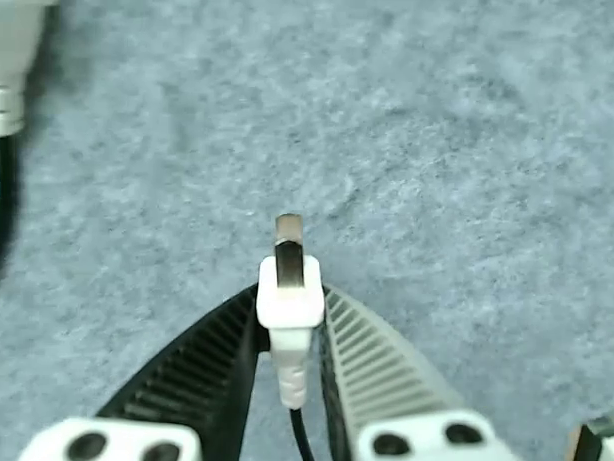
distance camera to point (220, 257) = 0.13 m.
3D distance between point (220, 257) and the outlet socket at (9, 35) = 0.07 m.
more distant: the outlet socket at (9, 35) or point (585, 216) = Point (585, 216).
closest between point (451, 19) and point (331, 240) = Point (451, 19).
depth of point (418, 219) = 0.13 m.
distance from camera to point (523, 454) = 0.17 m.
